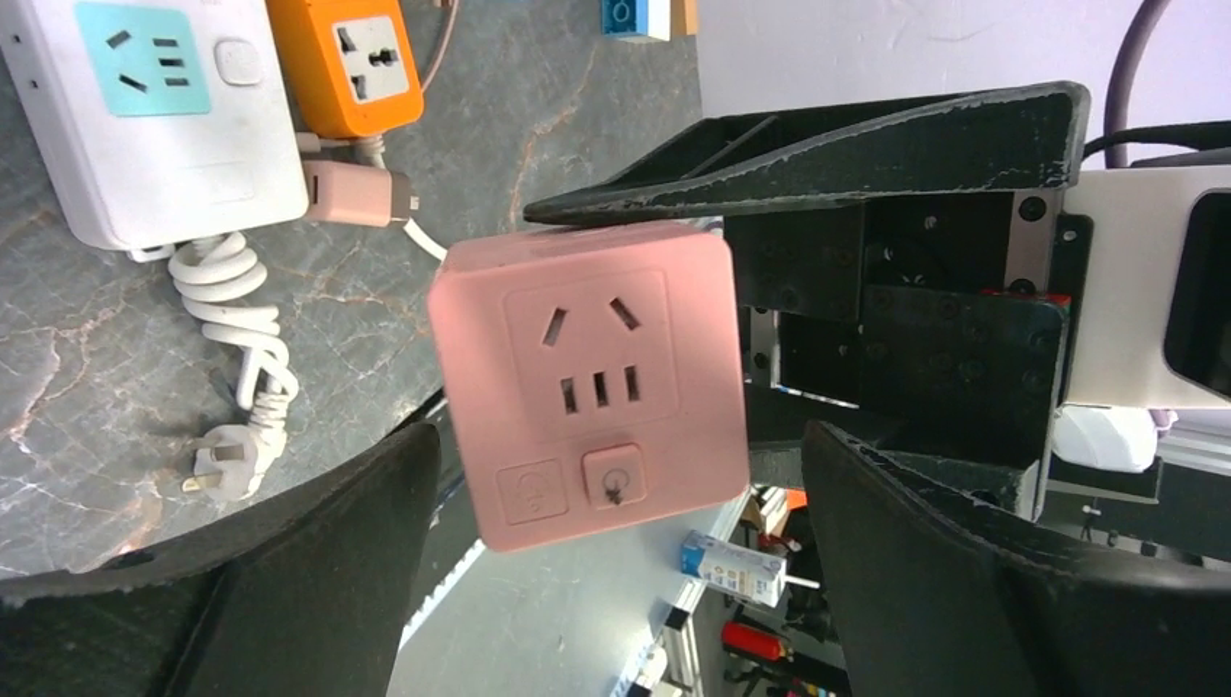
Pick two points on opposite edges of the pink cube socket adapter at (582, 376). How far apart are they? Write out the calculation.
True size ≈ 5.8 cm
Edge pixels: (450, 403), (737, 346)
Size in the image = sqrt((737 - 450)^2 + (403 - 346)^2) = 293 px
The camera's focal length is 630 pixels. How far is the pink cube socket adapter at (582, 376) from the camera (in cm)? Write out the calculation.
Distance from the camera = focal length * true size / size in the image = 630 * 5.8 / 293 = 12.5 cm
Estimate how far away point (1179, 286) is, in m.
0.141
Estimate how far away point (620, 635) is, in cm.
69.3
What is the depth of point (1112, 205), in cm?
14.5
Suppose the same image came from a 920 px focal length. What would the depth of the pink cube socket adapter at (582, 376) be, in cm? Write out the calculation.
Distance from the camera = focal length * true size / size in the image = 920 * 5.8 / 293 = 18.2 cm
